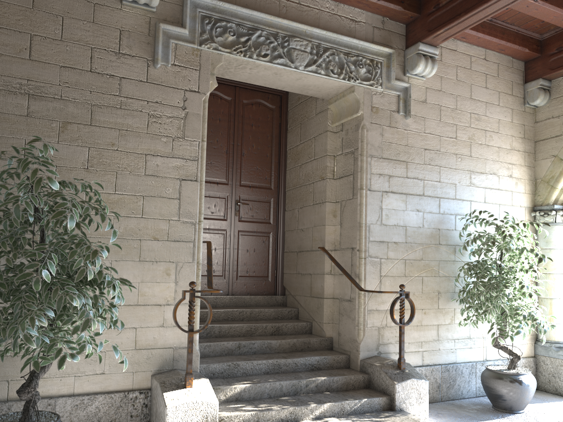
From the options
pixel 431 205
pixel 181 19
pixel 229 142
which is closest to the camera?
pixel 181 19

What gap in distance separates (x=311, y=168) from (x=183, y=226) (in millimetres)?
1616

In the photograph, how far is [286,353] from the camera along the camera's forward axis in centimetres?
385

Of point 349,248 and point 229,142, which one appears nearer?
point 349,248

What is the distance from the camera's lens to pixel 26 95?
281cm

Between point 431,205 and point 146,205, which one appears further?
point 431,205

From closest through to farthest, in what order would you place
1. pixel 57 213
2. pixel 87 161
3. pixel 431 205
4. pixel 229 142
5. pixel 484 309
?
pixel 57 213 < pixel 87 161 < pixel 484 309 < pixel 431 205 < pixel 229 142

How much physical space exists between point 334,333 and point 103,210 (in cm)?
234

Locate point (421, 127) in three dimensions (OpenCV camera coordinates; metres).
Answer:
(1.19, -0.90, 4.14)

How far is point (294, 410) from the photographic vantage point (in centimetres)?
305

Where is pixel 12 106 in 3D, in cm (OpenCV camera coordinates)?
(-153, -72, 278)

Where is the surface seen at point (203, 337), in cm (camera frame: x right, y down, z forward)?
(-62, 82, 384)

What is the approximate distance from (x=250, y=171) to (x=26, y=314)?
298cm

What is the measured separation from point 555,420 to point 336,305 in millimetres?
1822

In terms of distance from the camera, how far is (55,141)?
9.41ft

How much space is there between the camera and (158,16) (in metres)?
3.18

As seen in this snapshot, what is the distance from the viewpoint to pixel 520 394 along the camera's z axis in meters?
3.71

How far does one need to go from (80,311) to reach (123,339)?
0.92 metres

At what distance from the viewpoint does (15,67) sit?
2.80 m

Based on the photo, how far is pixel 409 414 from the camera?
10.8 feet

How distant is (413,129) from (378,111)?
0.37 meters

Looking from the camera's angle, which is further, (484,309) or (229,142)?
(229,142)

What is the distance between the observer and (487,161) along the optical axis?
4476 millimetres
